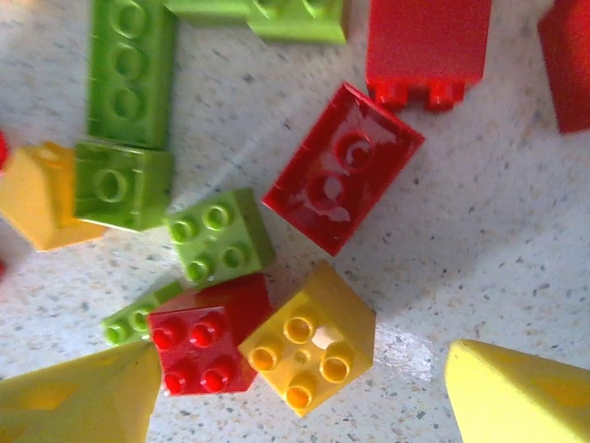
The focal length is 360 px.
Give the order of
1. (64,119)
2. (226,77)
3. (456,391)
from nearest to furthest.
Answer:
(456,391) → (226,77) → (64,119)

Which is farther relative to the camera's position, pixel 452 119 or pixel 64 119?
pixel 64 119

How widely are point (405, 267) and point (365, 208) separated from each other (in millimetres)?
37

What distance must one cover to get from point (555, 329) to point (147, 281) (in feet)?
0.56

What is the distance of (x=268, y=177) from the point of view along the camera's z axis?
0.483 ft

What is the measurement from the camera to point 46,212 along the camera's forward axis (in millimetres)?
138

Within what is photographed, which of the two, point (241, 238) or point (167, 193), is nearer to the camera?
point (241, 238)

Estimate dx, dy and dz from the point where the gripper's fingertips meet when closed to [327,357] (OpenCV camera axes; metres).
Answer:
(0.008, 0.005, 0.014)

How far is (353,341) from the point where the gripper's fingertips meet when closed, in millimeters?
24

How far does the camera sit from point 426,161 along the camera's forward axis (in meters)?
0.13

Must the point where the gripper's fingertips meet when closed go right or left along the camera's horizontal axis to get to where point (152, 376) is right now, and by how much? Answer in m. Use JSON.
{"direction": "left", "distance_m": 0.037}

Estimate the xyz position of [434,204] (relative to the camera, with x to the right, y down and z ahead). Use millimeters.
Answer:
(51, -8, 134)

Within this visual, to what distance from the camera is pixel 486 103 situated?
124 millimetres

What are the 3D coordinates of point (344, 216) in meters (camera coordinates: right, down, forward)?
(0.016, -0.003, 0.120)

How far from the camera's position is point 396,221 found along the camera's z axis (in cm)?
13.8

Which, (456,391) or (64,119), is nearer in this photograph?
(456,391)

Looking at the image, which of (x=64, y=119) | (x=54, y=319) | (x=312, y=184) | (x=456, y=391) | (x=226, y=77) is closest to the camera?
(x=456, y=391)

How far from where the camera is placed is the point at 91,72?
14.4 cm

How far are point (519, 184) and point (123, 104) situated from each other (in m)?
0.15

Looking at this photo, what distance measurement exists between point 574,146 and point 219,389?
14.4 cm

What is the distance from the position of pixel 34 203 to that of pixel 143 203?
0.04 m

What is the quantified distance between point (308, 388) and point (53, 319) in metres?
0.15

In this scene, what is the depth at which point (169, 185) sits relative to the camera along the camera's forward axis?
15.3cm

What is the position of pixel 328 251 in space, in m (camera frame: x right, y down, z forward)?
(0.011, 0.009, 0.121)

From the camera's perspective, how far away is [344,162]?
118mm

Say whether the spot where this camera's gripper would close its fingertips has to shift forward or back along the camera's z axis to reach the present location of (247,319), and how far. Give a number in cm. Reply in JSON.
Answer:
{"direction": "forward", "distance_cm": 3.7}

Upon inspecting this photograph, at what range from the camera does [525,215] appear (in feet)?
0.42
